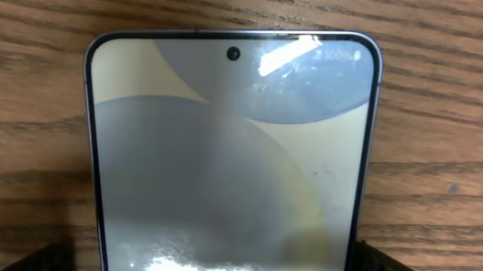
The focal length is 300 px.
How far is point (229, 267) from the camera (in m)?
0.087
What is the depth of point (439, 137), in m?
0.089
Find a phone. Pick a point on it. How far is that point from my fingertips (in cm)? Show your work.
Where the fingertips would meet: at (198, 260), depth ≈ 9.5 cm
Phone: at (232, 112), depth ≈ 7.7 cm
Ahead = object depth - fingertip depth = 7.7 - 9.5 = -1.8 cm
Right of the fingertips ≈ 0.9 cm
Down from the fingertips ≈ -4.5 cm
Total distance = sqrt(ahead^2 + right^2 + down^2) = sqrt((-1.8)^2 + 0.9^2 + (-4.5)^2) = 4.9 cm
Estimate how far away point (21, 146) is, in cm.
8.8
